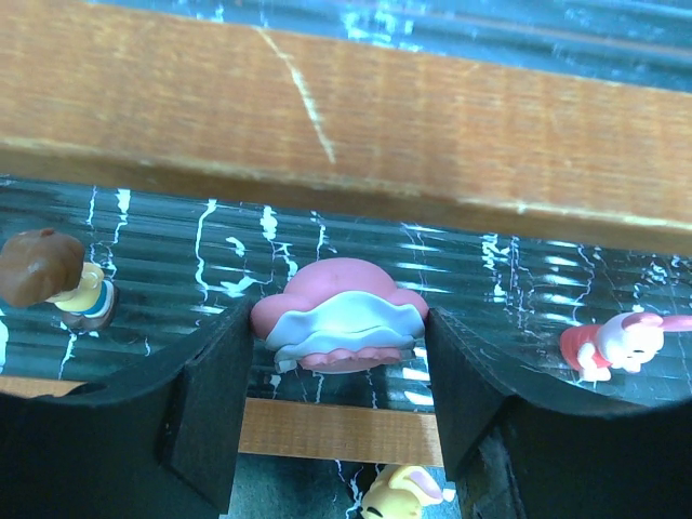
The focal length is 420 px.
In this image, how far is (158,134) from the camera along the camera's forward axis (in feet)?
0.15

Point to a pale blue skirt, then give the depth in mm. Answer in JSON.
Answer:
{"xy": [340, 324], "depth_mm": 120}

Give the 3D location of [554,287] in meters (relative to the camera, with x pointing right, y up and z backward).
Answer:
(0.107, -0.012, -0.218)

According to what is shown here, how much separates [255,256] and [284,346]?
0.296 feet

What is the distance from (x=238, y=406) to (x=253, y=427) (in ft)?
0.13

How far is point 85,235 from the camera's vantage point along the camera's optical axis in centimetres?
19.9

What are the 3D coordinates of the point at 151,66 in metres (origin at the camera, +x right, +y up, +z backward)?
(-0.022, 0.022, -0.047)

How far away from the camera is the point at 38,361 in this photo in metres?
0.18

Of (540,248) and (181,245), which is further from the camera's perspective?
(540,248)

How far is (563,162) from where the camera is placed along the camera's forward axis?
0.05 m

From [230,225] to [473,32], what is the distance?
199mm

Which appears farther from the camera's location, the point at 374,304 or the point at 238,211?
the point at 238,211

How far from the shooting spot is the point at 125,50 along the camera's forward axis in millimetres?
47

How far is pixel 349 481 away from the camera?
179mm

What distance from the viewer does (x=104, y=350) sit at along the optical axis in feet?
0.60

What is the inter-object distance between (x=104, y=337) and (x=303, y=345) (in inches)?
4.53

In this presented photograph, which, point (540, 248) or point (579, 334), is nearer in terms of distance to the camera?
point (579, 334)

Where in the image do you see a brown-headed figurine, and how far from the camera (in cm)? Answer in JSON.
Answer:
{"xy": [54, 276], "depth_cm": 12.8}

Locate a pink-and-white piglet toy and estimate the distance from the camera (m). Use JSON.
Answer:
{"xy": [611, 344], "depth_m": 0.156}

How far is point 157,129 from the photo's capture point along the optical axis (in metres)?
0.04
